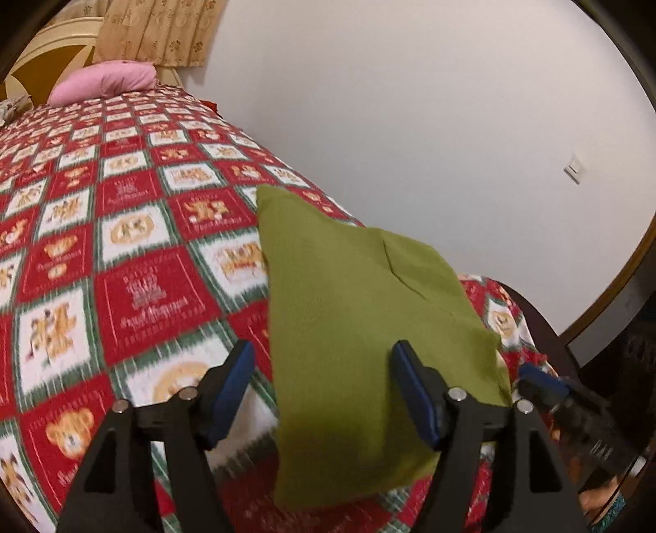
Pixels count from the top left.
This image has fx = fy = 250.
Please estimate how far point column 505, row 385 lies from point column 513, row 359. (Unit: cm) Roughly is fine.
roughly 15 cm
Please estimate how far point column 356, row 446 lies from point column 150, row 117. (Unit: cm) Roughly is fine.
roughly 75 cm
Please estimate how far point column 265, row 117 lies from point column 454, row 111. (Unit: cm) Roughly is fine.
roughly 131 cm
